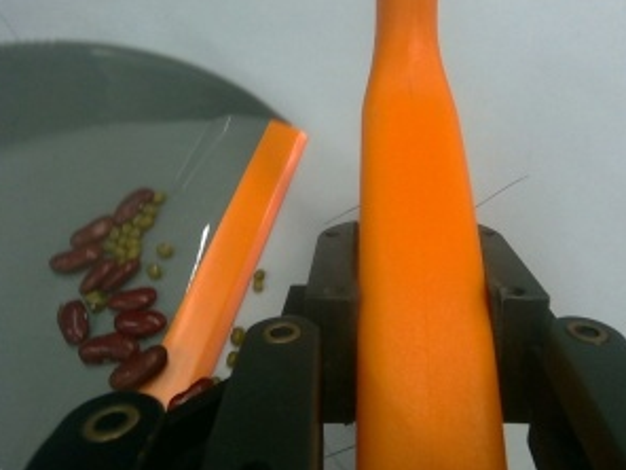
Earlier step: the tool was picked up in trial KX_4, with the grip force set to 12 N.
What's the camera depth reading for the point at 68,335? In centimeters, please.
~16.0 centimetres.

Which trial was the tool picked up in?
Trial KX_4

How far does the camera sit from the point at 610,214? In centimeters, please.
~17.1 centimetres.

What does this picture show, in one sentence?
Your gripper is holding an orange handle-like object above a pale surface, next to a grey area with dark red beans, small green beans and a flat orange-edged piece.

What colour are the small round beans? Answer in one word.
Green

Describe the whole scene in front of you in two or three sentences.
Your dark gripper jaws are closed around a smooth orange object that looks like a handle. To the left, dark red kidney-shaped beans and small green beans lie together on a grey, round-edged surface, beside a flat orange strip with a clear part. A few of the green beans lie to the right of the strip, and the background is a plain pale surface.

Depth to the point at 392,263, please. In centimeters, please.
~8.4 centimetres.

Is the camera more than 3 centimetres away from the point at 421,276? (yes/no)
Yes.

